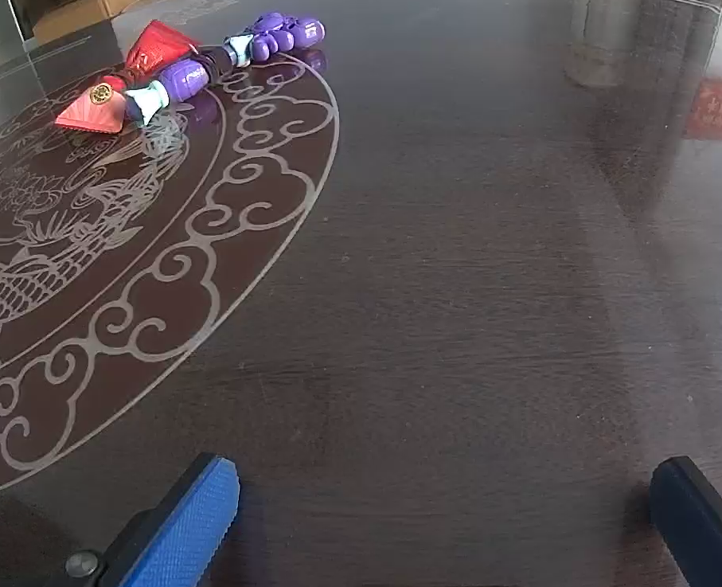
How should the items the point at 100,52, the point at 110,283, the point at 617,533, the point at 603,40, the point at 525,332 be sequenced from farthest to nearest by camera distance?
1. the point at 100,52
2. the point at 603,40
3. the point at 110,283
4. the point at 525,332
5. the point at 617,533

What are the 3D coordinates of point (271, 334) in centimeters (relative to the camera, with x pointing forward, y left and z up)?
(13.9, 2.6, -1.1)

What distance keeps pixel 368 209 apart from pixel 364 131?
0.051 meters

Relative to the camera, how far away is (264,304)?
0.479 feet

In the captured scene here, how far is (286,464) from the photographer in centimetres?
11.4

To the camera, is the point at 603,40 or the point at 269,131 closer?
the point at 269,131

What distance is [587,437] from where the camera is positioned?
0.348 ft

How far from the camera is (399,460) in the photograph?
0.362 feet

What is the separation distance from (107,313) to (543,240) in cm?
14.7

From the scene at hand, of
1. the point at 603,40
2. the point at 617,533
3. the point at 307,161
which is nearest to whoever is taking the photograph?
the point at 617,533

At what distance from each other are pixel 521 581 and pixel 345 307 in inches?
3.40

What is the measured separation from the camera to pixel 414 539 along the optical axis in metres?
0.098

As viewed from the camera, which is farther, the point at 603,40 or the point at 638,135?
the point at 603,40

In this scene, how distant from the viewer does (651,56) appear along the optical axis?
0.237 meters

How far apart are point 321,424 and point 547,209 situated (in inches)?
4.04

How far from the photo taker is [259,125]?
214mm

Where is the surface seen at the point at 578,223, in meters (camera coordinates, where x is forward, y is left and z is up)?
(0.152, -0.071, 0.024)

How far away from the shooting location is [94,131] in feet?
0.806

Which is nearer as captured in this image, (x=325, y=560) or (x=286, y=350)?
(x=325, y=560)

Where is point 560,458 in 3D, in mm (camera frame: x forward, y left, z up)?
(104, -46, -39)

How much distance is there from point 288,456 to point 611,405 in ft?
0.269

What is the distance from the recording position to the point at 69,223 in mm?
192

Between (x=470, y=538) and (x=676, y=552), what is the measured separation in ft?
0.148
